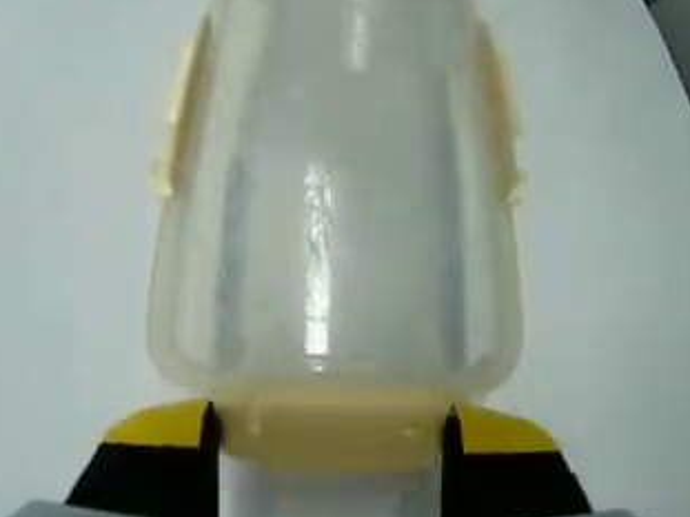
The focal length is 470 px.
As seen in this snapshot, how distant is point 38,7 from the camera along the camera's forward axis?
274 millimetres

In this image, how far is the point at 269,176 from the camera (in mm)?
193

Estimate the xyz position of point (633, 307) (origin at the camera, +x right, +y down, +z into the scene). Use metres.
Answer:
(0.147, 0.030, 0.207)

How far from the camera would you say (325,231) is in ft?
0.623

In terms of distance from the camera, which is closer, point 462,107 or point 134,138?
point 462,107

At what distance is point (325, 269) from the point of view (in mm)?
187

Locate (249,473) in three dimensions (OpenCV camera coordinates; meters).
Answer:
(-0.041, 0.097, 0.191)

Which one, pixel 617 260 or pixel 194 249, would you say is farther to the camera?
pixel 617 260

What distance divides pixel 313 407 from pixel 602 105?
0.782 feet

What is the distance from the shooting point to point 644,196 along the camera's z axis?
0.223 m

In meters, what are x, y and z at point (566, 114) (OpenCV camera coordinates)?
(0.128, -0.078, 0.237)

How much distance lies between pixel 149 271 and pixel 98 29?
18.4cm

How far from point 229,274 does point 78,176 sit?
123 mm

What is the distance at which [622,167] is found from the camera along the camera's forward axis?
0.228 meters

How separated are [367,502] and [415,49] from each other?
0.207 metres

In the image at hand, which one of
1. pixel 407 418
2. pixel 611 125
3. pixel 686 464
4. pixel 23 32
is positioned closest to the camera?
pixel 407 418

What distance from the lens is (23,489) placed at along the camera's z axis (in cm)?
18.4

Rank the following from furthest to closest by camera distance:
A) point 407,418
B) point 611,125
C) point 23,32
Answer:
point 23,32
point 611,125
point 407,418

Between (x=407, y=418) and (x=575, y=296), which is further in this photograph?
(x=575, y=296)

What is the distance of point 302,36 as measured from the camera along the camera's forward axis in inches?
7.86

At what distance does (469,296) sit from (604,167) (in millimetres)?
119

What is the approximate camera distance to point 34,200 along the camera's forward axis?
0.228 m

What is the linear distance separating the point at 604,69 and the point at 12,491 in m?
0.427
